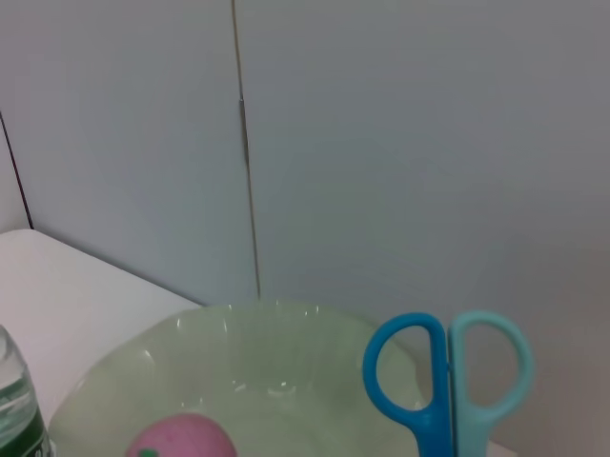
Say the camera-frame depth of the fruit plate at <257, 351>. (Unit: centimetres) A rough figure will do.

roughly 42 cm

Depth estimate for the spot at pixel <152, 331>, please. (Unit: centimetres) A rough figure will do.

roughly 41 cm

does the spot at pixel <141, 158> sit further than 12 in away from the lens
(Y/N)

Y

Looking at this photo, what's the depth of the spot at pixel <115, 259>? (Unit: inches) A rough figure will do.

roughly 24 in

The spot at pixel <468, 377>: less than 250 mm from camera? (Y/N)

N

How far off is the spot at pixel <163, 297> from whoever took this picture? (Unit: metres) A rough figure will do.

roughly 0.56 m

